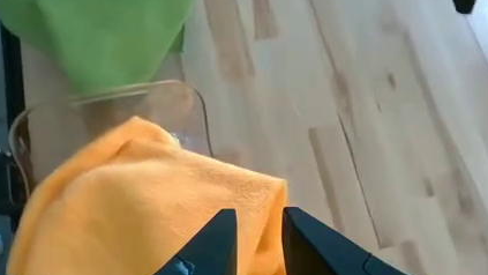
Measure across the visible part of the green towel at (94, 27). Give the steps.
Physical size ≈ 17.6 cm
Edges: (6, 27), (181, 27)
Size in the image = 181 - 6 = 175 px
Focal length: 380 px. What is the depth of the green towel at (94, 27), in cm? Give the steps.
Depth = focal length × physical size / size in the image = 380 × 17.6 / 175 = 38.2 cm
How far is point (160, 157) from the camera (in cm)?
31.8
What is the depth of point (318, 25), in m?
0.496
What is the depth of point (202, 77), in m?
0.462
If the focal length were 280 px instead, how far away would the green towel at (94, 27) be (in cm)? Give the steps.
Depth = focal length × physical size / size in the image = 280 × 17.6 / 175 = 28.2 cm
